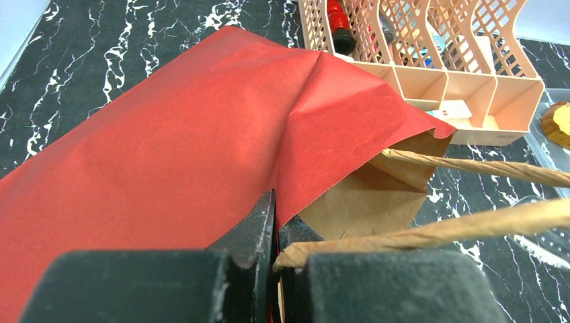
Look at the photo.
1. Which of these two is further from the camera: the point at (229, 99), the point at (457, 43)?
point at (457, 43)
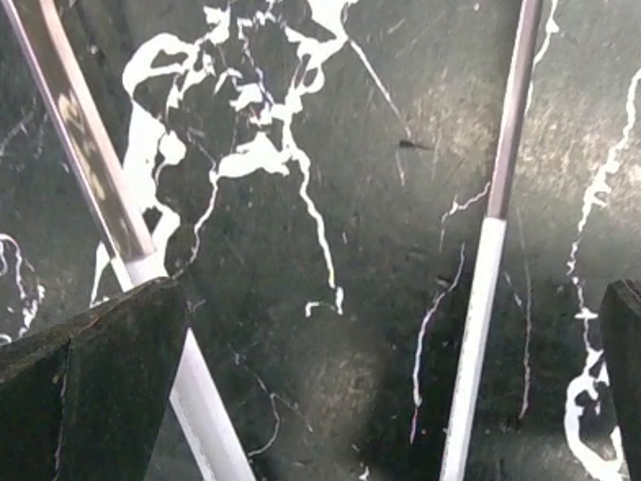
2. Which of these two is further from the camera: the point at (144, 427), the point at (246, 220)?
point at (246, 220)
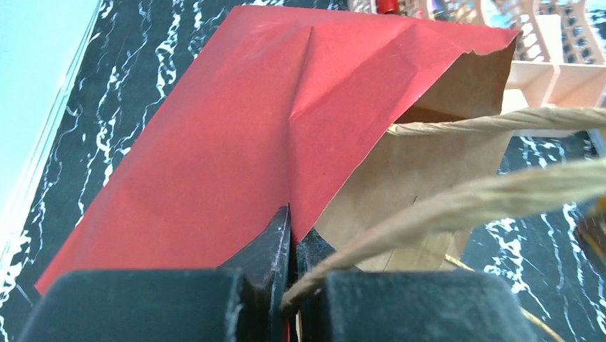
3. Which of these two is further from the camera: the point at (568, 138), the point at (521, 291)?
point at (568, 138)
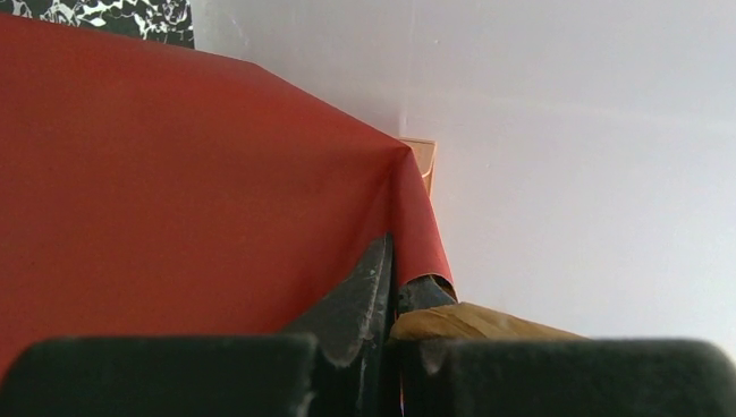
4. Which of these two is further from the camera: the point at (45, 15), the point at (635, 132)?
point at (635, 132)
